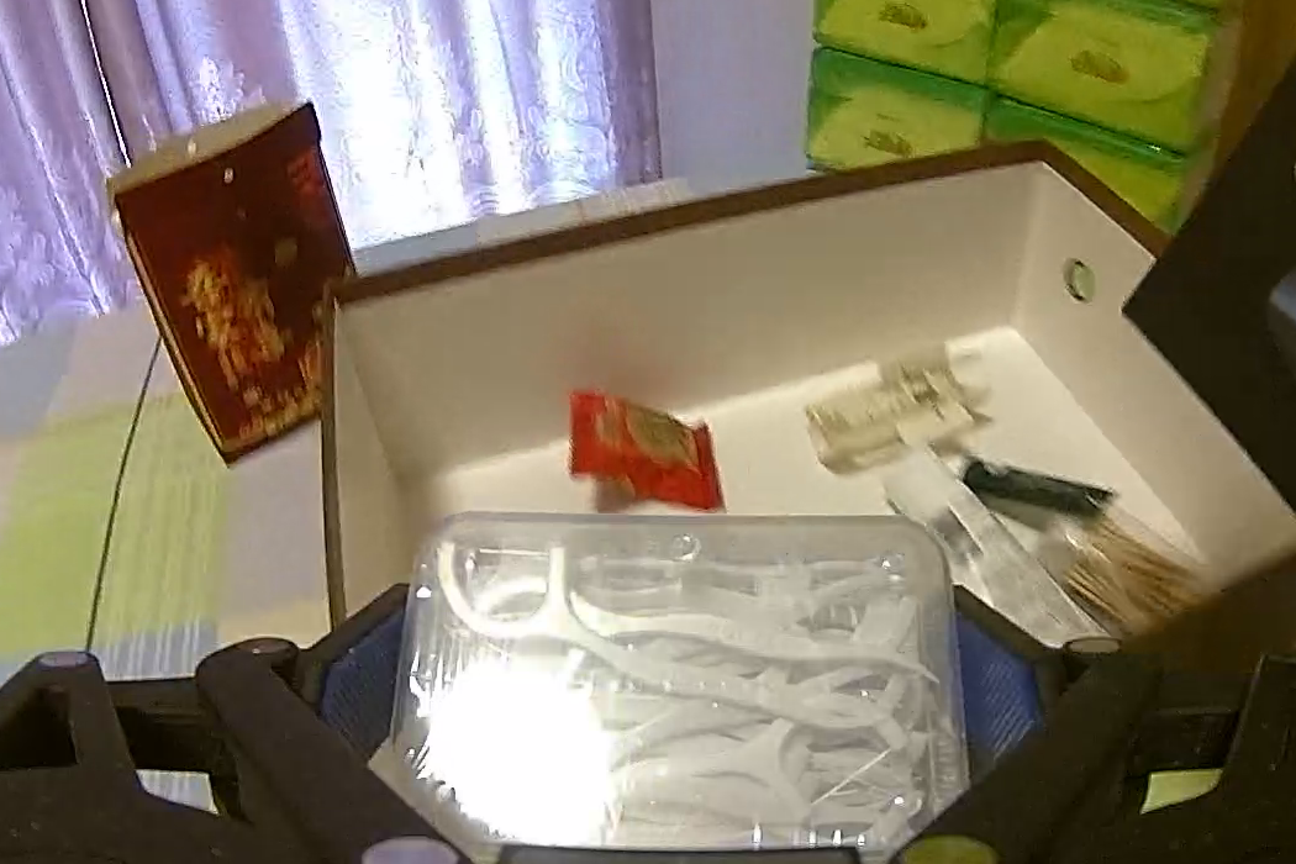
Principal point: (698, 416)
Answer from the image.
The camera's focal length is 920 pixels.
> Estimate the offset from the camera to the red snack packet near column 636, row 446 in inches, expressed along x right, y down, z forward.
(-0.8, 1.2, 15.5)
